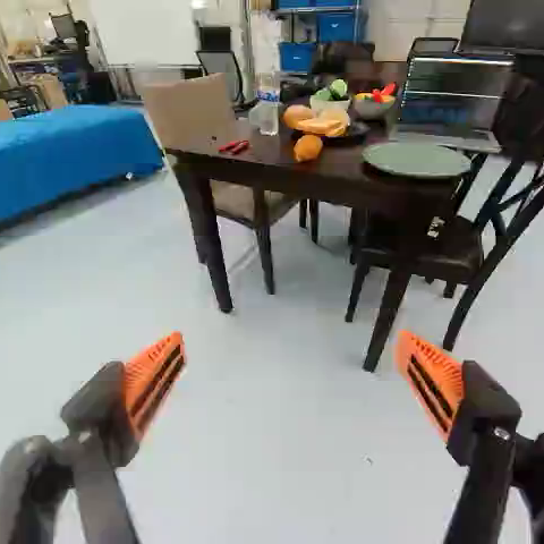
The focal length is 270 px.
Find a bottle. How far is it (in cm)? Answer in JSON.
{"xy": [269, 105], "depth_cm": 82.1}
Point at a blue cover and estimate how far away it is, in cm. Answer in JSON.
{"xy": [30, 170], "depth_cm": 166.1}
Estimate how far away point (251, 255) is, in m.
1.526
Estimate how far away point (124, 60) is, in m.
4.279
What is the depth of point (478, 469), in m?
0.091
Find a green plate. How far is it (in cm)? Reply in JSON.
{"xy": [416, 159], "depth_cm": 66.6}
